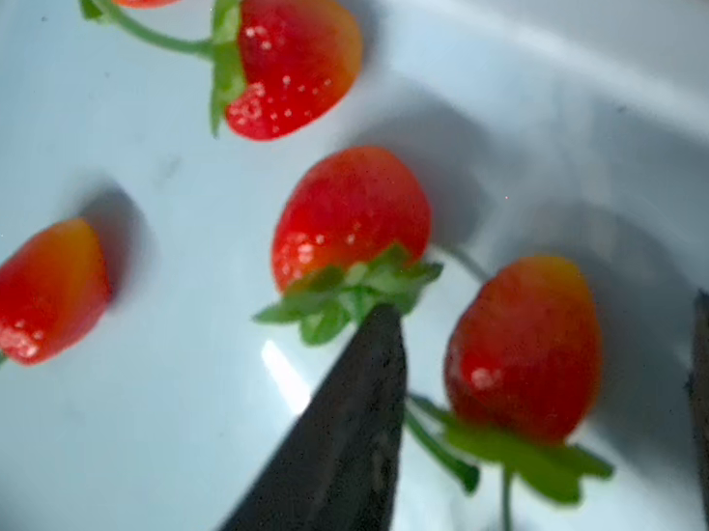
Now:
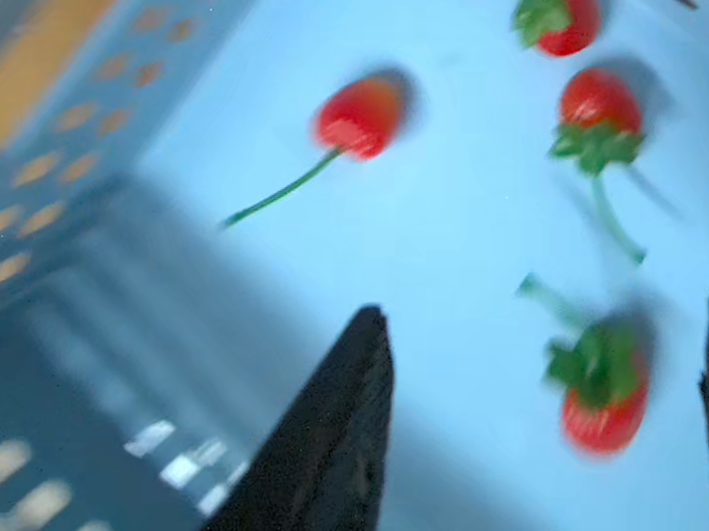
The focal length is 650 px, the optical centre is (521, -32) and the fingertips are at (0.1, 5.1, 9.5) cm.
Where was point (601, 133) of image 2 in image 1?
[328, 279]
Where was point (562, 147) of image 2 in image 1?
[279, 306]
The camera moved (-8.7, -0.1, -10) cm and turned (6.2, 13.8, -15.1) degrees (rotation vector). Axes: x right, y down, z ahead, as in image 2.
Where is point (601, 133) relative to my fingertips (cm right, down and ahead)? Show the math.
Same point in image 1: (328, 279)
Lens distortion: small
Corrected for the turn = (328, 279) rotated by (-6.2, -13.8, 15.1) degrees = (19, 321)
Disparity in x = 19 - 601 = -582 px
Pixels from centre = 19 - 521 = -502 px
Depth = (focal length * move right - pixels from centre * move ahead) / disparity = (650 * (-8.7) - (-502) * (-10)) / (-582) = (-5655 - 5020) / (-582) = -10675 / (-582) = 18.3 cm
Right of the camera ≈ 2.3 cm
Down from the camera ≈ 4.4 cm
Offset = (right, down, depth) - fingertips = (2.3, 4.4, 18.3) - (0.1, 5.1, 9.5) = (2.2, -0.7, 8.8) cm
Would the fingertips close on that exact spot? no
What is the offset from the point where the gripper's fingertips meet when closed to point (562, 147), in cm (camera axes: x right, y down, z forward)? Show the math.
Same point in image 1: (279, 306)
Lens distortion: small
Corrected for the turn = (279, 306) rotated by (-6.2, -13.8, 15.1) degrees = (-60, 347)
Disparity in x = -60 - 562 = -622 px
Pixels from centre = -60 - 521 = -581 px
Depth = (focal length * move right - pixels from centre * move ahead) / disparity = (650 * (-8.7) - (-581) * (-10)) / (-622) = (-5655 - 5810) / (-622) = -11465 / (-622) = 18.4 cm
Right of the camera ≈ 1.2 cm
Down from the camera ≈ 4.7 cm
Offset = (right, down, depth) - fingertips = (1.2, 4.7, 18.4) - (0.1, 5.1, 9.5) = (1.1, -0.4, 8.9) cm
Would the fingertips close on that exact spot? no
